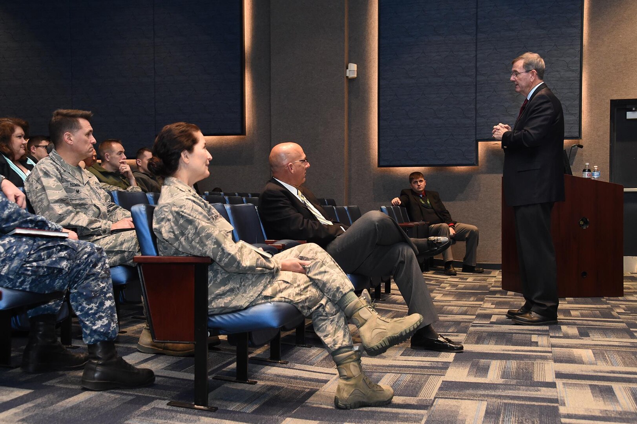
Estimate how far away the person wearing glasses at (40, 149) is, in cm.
497.7
